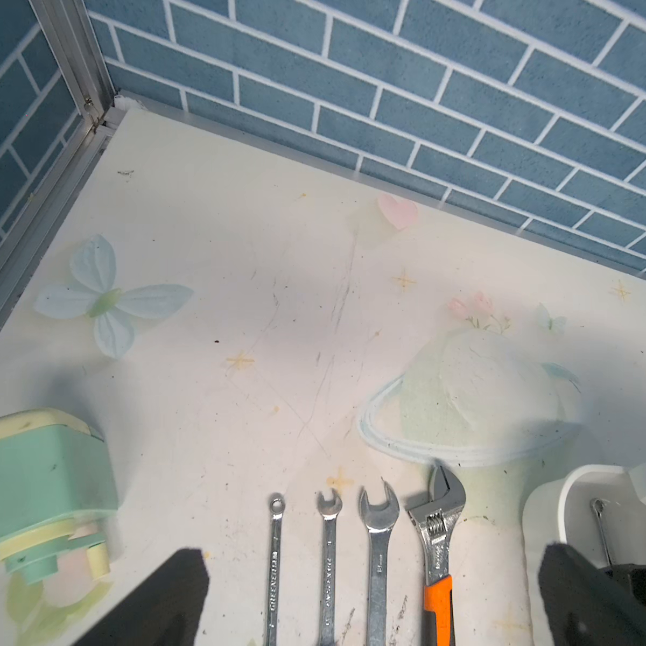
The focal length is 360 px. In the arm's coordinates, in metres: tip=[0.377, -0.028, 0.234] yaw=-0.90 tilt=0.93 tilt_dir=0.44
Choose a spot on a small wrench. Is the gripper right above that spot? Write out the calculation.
Small wrench: at (277, 505)
Going straight down, the gripper lands at: (291, 531)
Offset right in the image ≈ -0.013 m
Offset up in the image ≈ 0.018 m
Image right, in the arm's axes = (cos(yaw), sin(yaw)) = (cos(-0.90), sin(-0.90)) = (0.622, -0.783)
Image up, in the arm's axes = (-sin(yaw), cos(yaw)) = (0.783, 0.622)
Move = offset right × image right + offset up × image up = -0.013 × (0.622, -0.783) + 0.018 × (0.783, 0.622) = (0.006, 0.021) m
New position = tip + move = (0.377, -0.028) + (0.006, 0.021) = (0.383, -0.007) m
Distance to move = √(0.006² + 0.021²) = 0.022 m
Lined up (within 0.02 m)? 0.022 ≥ 0.02, so no
